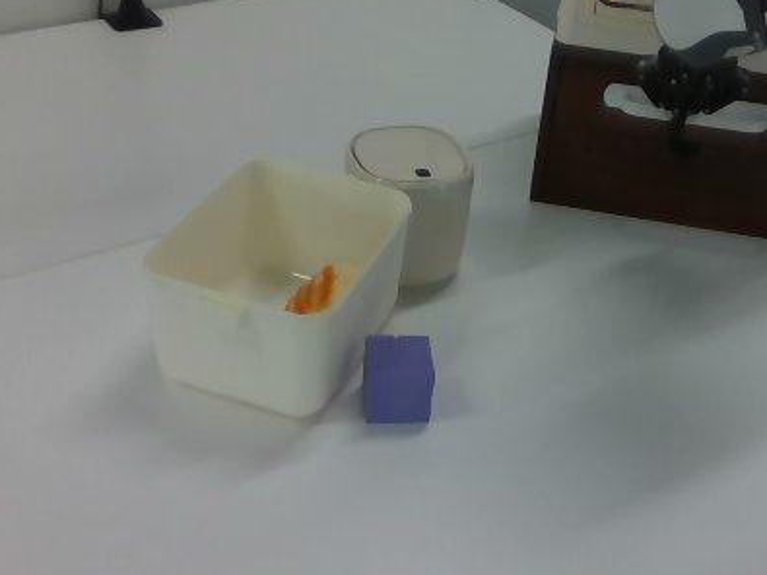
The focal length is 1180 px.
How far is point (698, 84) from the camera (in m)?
1.248
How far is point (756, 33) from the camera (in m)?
0.932
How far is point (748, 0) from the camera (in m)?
0.927
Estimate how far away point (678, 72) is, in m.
1.237
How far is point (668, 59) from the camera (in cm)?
122.4
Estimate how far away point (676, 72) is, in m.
1.238
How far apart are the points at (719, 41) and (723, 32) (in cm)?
1.2
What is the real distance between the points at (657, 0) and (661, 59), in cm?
21.2
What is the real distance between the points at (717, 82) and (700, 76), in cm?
2.0
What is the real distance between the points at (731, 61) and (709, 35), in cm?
22.4
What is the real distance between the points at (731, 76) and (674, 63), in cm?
6.2
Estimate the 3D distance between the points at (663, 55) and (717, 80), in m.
0.066
